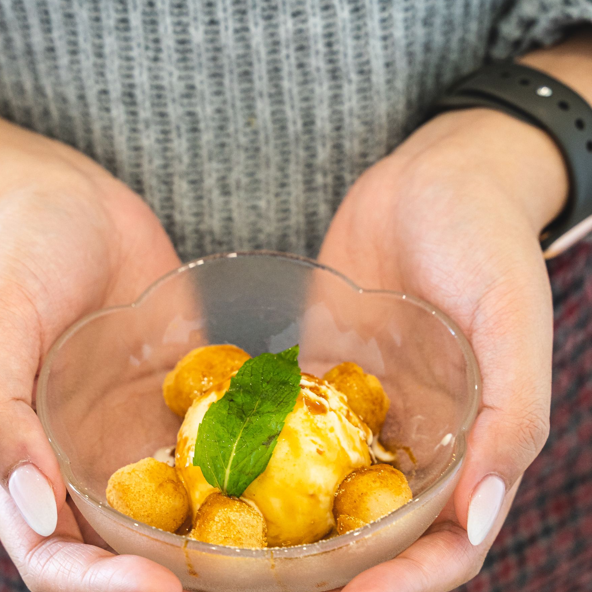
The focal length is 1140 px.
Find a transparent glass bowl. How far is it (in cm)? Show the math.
Location: (258, 319)
Edges: (37, 403), (476, 400)
Size in pixels = √((476 - 37)² + (403 - 400)²) = 439 px
Physical size ≈ 13.2 cm
Distance = focal length · physical size / size in pixels = 1140 · 13.2 / 439 = 34.3 cm
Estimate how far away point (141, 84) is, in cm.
40.0
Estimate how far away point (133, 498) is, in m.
0.299
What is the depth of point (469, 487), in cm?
29.9
